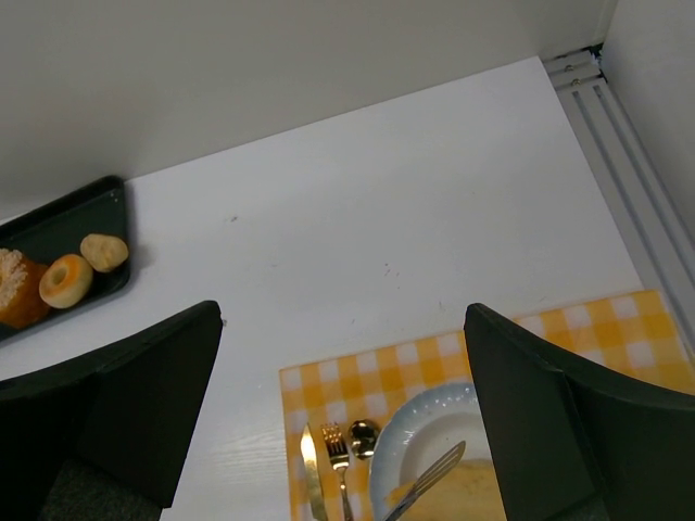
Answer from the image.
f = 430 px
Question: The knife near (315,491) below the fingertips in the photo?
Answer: Yes

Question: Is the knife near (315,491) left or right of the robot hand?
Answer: Left

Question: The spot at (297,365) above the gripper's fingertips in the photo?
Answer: No

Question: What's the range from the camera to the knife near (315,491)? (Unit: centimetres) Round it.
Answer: 49 cm

